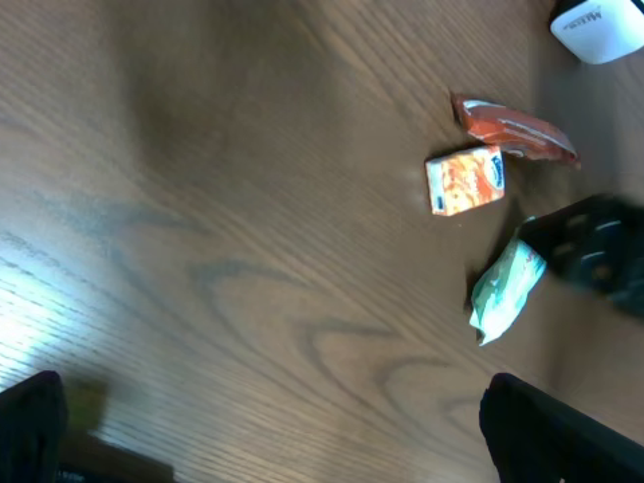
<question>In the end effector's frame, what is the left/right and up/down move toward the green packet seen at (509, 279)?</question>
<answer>24.0 centimeters right, 15.5 centimeters down</answer>
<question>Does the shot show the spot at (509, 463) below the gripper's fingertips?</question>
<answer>yes</answer>
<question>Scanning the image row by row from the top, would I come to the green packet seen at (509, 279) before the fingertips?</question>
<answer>yes</answer>
